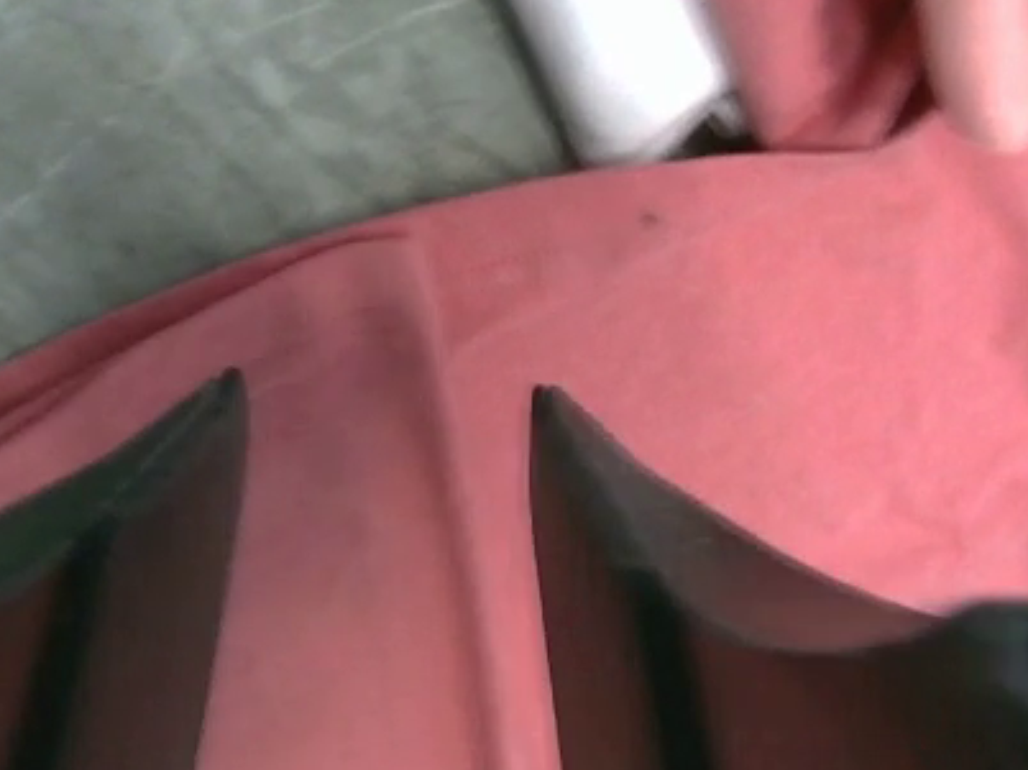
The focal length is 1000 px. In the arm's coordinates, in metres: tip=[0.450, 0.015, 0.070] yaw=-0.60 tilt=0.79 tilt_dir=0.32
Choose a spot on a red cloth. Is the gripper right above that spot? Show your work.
Red cloth: at (865, 341)
Where the gripper would land: (269, 322)
Gap right in the picture ≈ 0.185 m
Gap up in the picture ≈ -0.037 m
Picture right, in the arm's axes = (cos(yaw), sin(yaw)) = (cos(-0.60), sin(-0.60)) = (0.825, -0.565)
Picture up, in the arm's axes = (-sin(yaw), cos(yaw)) = (0.565, 0.825)
Move = gap right × picture right + gap up × picture up = 0.185 × (0.825, -0.565) + (-0.037) × (0.565, 0.825) = (0.132, -0.135) m
Goal = tip + move = (0.450, 0.015) + (0.132, -0.135) = (0.582, -0.120) m
Length of the move = √(0.132² + (-0.135)²) = 0.189 m
Lined up (within 0.02 m)? 0.189 ≥ 0.02, so no
